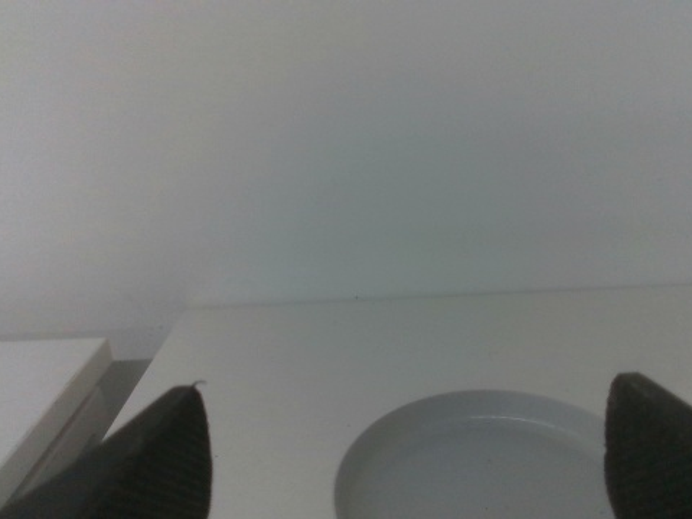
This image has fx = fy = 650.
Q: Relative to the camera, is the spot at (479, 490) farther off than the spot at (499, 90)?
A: no
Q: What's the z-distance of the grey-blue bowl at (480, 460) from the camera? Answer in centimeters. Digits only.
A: 41.7
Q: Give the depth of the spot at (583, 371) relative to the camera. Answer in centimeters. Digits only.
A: 50.6
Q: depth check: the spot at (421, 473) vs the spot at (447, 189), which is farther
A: spot at (447, 189)
